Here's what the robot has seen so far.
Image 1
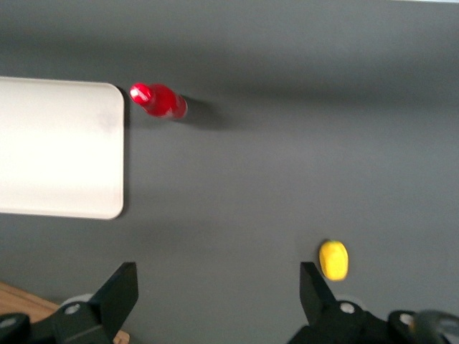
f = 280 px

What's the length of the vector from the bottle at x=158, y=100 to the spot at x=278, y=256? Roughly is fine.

393 millimeters

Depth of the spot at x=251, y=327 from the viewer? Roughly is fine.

603 millimeters

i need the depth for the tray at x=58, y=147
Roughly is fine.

548 millimeters

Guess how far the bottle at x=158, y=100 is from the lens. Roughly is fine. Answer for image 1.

392 millimeters

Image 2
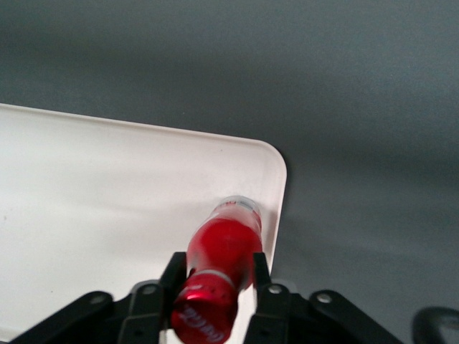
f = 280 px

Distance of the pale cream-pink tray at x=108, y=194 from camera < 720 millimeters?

yes

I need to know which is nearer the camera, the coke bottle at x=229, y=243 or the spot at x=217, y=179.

the coke bottle at x=229, y=243

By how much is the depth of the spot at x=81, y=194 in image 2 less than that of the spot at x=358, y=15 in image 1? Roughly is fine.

209 millimeters

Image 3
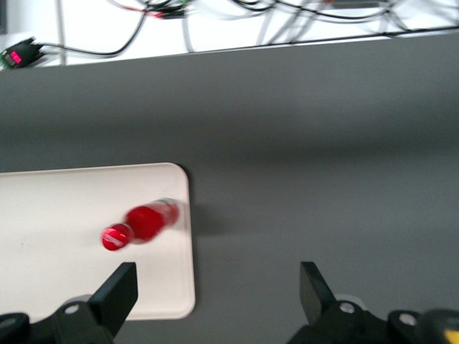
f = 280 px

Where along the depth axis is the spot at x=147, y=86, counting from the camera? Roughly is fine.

481 millimeters

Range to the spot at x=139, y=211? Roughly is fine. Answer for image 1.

567 millimeters

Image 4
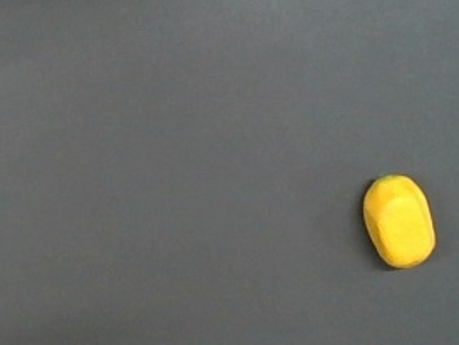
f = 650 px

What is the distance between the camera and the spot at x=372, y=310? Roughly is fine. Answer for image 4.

598 millimeters

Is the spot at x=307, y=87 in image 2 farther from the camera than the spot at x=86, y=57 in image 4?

no

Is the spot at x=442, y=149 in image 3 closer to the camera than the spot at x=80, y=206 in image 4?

yes

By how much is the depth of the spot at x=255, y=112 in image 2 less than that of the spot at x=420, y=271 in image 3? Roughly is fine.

171 millimeters

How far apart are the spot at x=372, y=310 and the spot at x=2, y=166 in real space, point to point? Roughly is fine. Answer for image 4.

358 millimeters

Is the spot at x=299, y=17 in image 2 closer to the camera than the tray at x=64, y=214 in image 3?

yes

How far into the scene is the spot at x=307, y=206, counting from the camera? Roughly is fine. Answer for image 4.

584 millimeters

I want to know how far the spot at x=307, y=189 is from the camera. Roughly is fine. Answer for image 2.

294 millimeters

